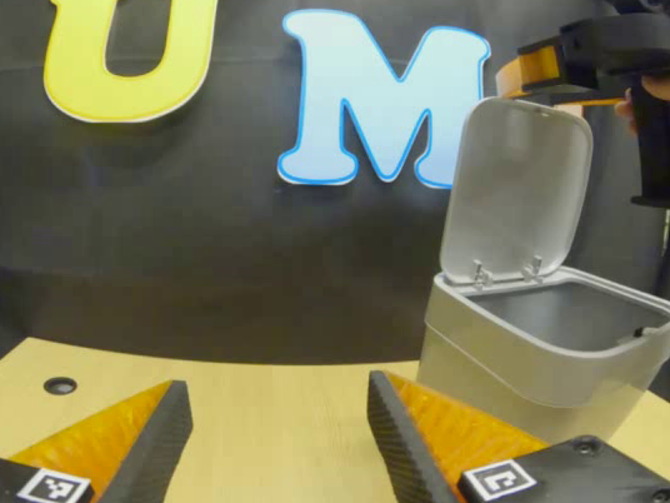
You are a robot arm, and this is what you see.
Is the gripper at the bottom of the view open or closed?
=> It is open.
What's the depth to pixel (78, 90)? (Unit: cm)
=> 51.4 cm
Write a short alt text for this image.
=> A gripper's view of a grey bin on a light wooden table, with large yellow and blue letters on a dark backdrop.
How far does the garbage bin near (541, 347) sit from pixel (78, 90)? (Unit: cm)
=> 73.6 cm
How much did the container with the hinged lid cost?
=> The photo doesn't show what it cost, so I can't tell.
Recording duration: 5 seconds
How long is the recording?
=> 5 seconds.
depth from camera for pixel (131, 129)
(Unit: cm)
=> 56.0 cm
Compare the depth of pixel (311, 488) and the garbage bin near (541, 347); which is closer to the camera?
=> The garbage bin near (541, 347)
